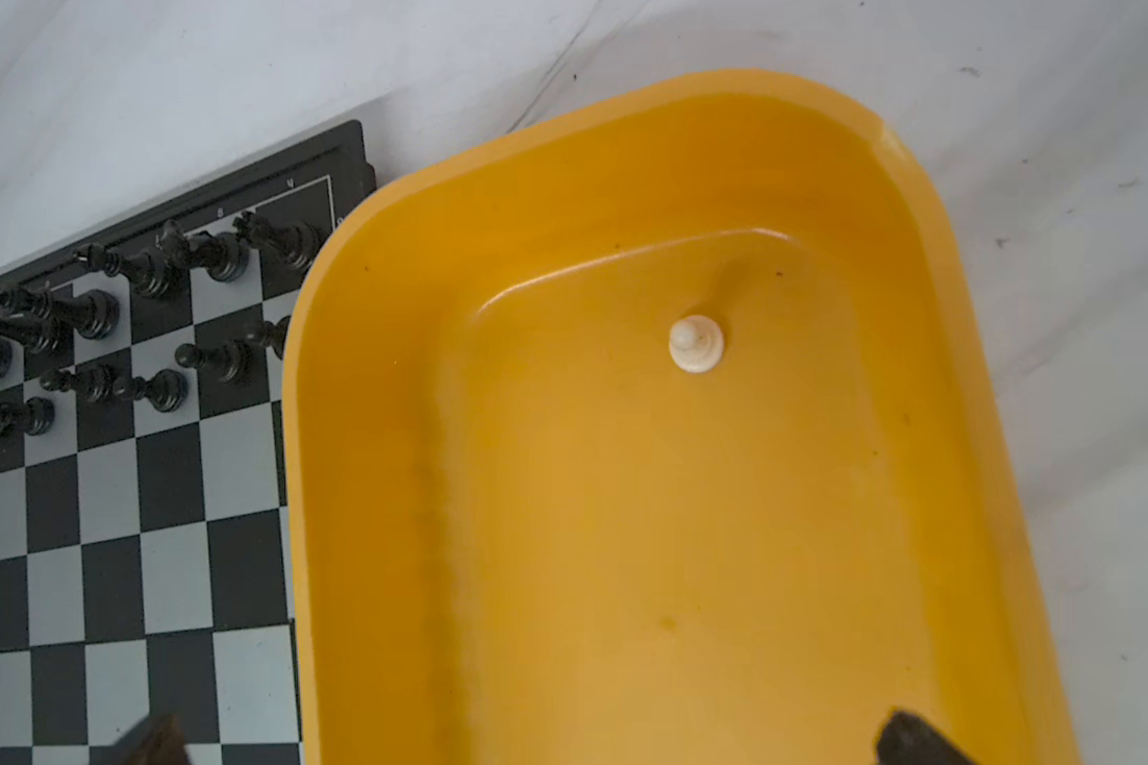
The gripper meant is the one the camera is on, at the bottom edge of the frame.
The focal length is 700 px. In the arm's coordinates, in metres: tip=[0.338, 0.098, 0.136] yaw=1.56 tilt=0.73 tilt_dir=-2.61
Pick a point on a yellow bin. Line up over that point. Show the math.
Yellow bin: at (638, 573)
Where the gripper would land: (691, 598)
Error right in the image: about -0.015 m
Error up in the image: about 0.006 m
Image right, in the arm's axes = (cos(yaw), sin(yaw)) = (cos(1.56), sin(1.56)) = (0.011, 1.000)
Image up, in the arm's axes = (-sin(yaw), cos(yaw)) = (-1.000, 0.011)
Move = error right * image right + error up * image up = -0.015 * (0.011, 1.000) + 0.006 * (-1.000, 0.011) = (-0.006, -0.015) m
Target = tip + move = (0.338, 0.098) + (-0.006, -0.015) = (0.332, 0.083) m
Length of the move = sqrt((-0.006)^2 + (-0.015)^2) = 0.016 m
Lined up already (within 0.02 m)? 0.016 < 0.02, so yes
